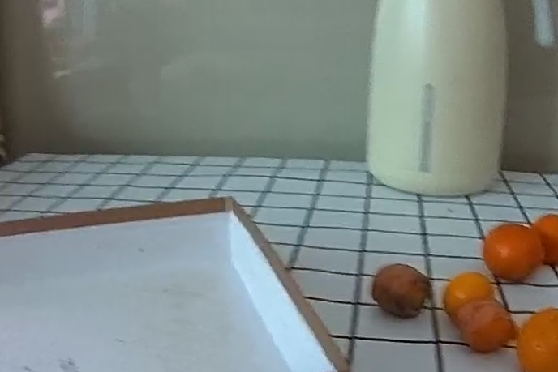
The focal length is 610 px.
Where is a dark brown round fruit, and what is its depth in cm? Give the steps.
Position in the image: (402, 287)
Opposite edges: (374, 277), (426, 303)
Apparent size = sqrt((426 - 374)**2 + (303 - 277)**2) = 58 px
Real size ~ 3.3 cm
Distance = focal length * real size / apparent size = 610 * 3.3 / 58 = 34.7 cm
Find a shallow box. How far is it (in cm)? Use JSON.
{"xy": [168, 317], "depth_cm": 34.3}
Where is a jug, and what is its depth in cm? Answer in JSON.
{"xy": [438, 71], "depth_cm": 50.2}
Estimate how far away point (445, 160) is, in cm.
53.1
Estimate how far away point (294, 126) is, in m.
0.679
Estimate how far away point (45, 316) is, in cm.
33.9
